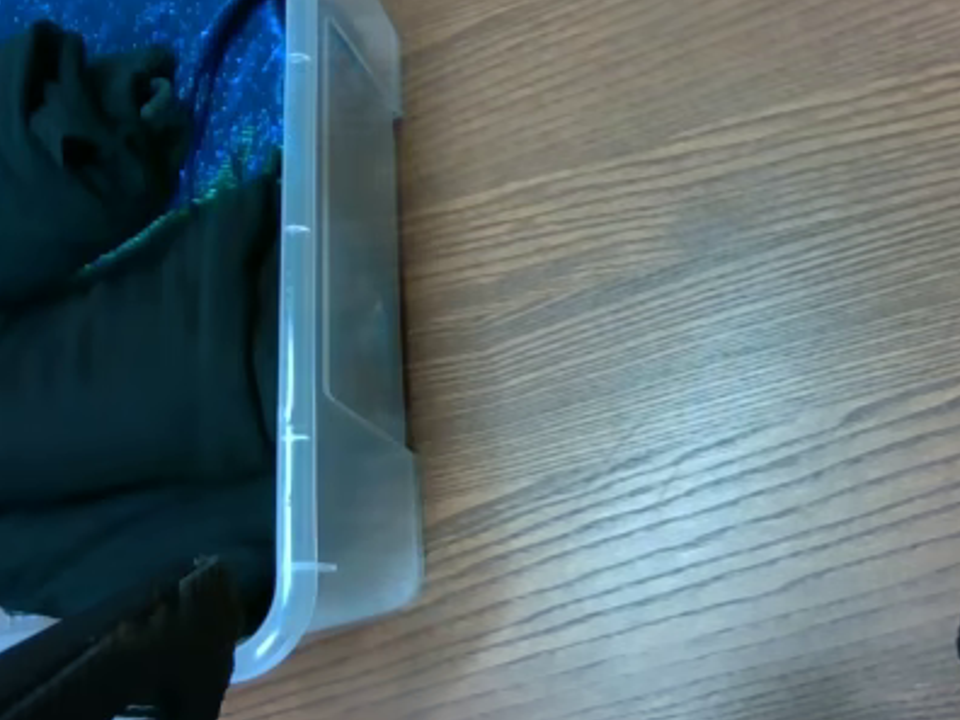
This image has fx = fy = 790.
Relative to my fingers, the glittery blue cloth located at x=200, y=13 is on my left.
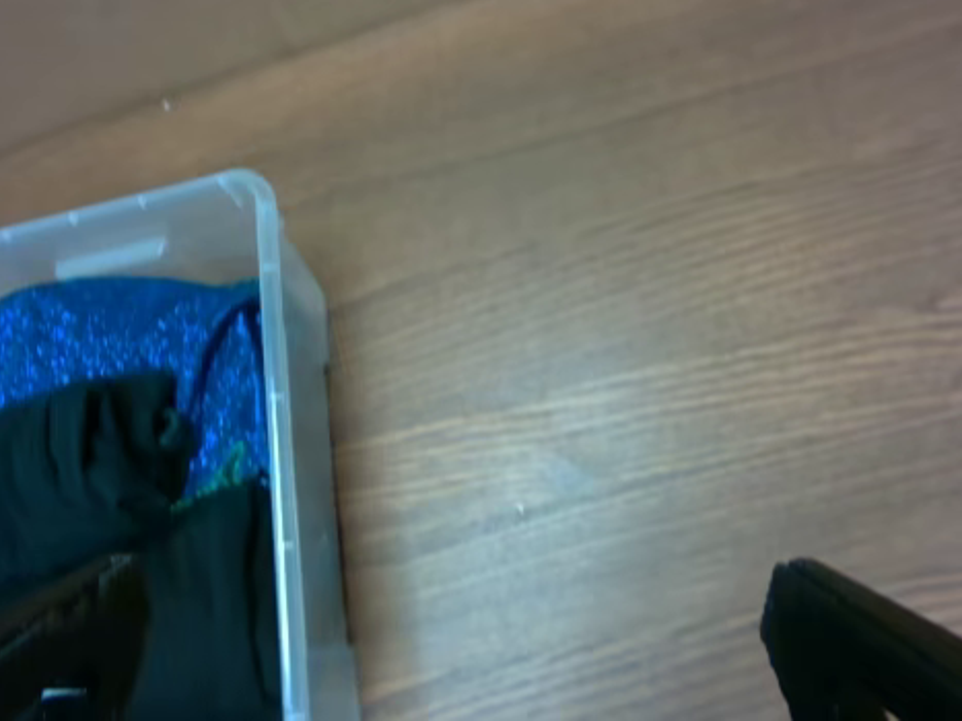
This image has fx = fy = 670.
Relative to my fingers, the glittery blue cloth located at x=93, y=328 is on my left.
